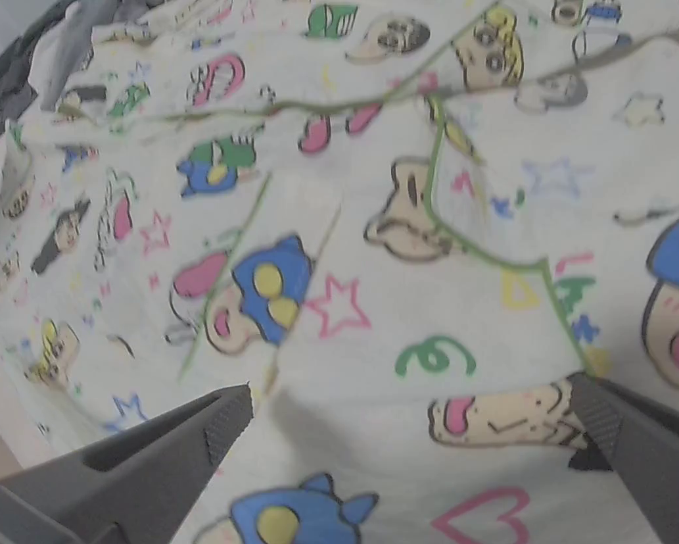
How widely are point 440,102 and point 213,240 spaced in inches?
4.56

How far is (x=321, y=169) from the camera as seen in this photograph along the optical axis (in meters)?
0.141

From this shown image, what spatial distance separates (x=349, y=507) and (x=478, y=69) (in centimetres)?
16.8

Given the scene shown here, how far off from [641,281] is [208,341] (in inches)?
5.57

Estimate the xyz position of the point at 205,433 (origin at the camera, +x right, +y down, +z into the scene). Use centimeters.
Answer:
(-3.2, 3.8, 7.7)

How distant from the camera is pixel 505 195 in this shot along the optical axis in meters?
0.109

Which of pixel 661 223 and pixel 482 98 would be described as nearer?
pixel 661 223

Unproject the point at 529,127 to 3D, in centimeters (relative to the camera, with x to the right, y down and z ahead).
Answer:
(7.8, -5.9, 11.9)

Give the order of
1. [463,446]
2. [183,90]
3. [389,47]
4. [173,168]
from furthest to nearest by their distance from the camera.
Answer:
[183,90], [173,168], [389,47], [463,446]

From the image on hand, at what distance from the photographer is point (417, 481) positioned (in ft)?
0.264

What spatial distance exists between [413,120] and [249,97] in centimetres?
11.0

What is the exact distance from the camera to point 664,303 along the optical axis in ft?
0.191

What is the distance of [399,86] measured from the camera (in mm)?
141

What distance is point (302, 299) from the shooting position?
0.401 ft

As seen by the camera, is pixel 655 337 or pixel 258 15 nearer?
pixel 655 337

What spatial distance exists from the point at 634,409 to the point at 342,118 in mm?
152

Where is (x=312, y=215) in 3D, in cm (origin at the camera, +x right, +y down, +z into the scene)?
(-1.1, -2.2, 13.5)

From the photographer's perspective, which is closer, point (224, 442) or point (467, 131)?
point (224, 442)

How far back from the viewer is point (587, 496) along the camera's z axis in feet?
0.205

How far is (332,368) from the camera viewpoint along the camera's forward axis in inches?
4.19

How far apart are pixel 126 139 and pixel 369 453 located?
0.815ft

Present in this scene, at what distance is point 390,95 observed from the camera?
0.463 ft

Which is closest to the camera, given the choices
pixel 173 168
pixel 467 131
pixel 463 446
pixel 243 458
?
pixel 463 446
